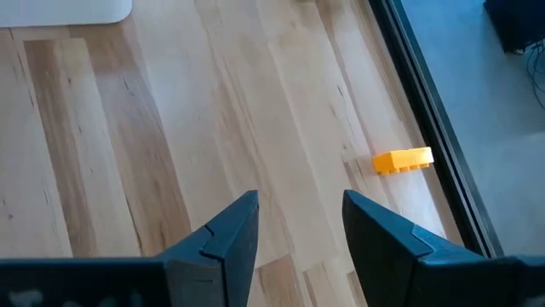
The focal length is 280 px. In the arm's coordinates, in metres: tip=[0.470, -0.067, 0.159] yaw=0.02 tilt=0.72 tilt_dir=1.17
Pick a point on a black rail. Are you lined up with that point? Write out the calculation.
Black rail: pixel (426, 102)
Where the gripper would land if lowered vertically: (229, 220)
Offset right in the image ≈ 0.254 m
Offset up in the image ≈ 0.157 m
Image right, in the arm's axes = (cos(yaw), sin(yaw)) = (cos(0.02), sin(0.02)) = (1.000, 0.020)
Image up, in the arm's axes = (-sin(yaw), cos(yaw)) = (-0.020, 1.000)
Move = offset right × image right + offset up × image up = 0.254 × (1.000, 0.020) + 0.157 × (-0.020, 1.000) = (0.251, 0.162) m
New position = tip + move = (0.470, -0.067) + (0.251, 0.162) = (0.721, 0.095) m
Distance to move = √(0.251² + 0.162²) = 0.299 m
Lined up (within 0.02 m)? 0.299 ≥ 0.02, so no
